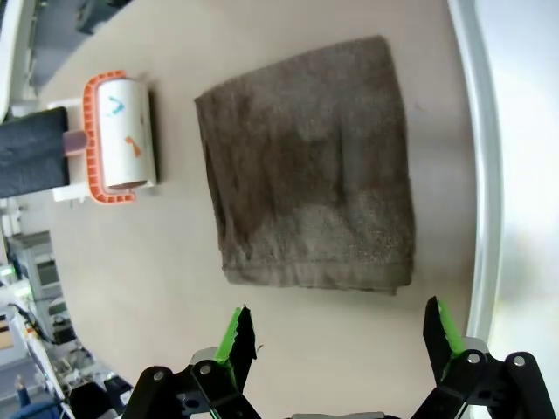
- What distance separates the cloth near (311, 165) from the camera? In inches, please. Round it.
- ~8 in
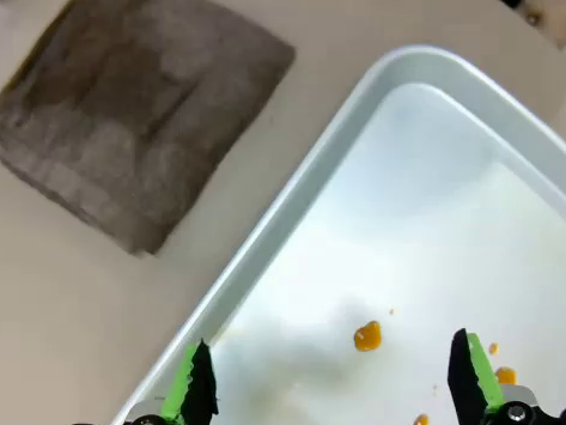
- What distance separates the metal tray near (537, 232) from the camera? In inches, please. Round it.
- ~10 in
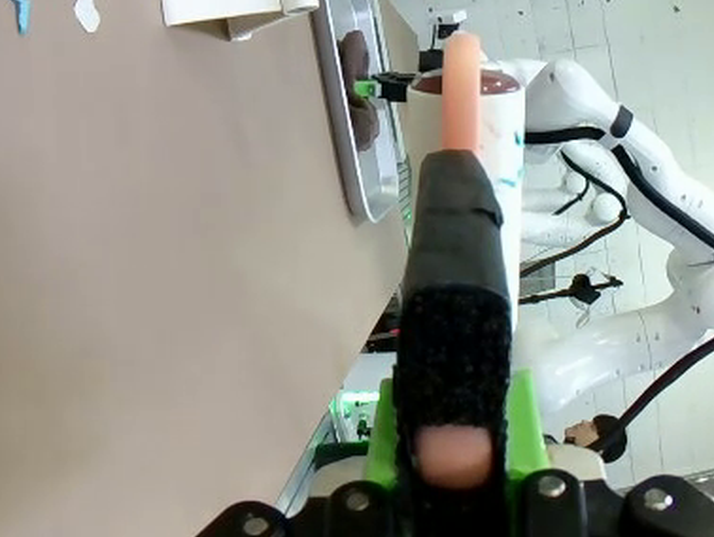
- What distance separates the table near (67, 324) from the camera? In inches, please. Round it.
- ~12 in
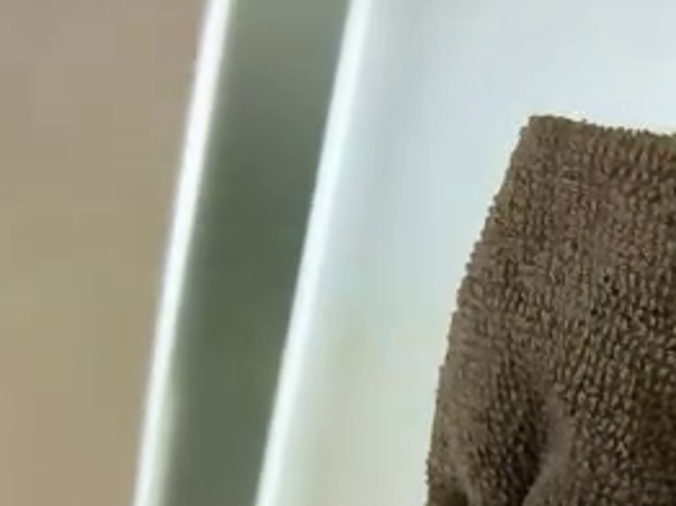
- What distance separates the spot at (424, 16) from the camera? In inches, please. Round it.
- ~7 in
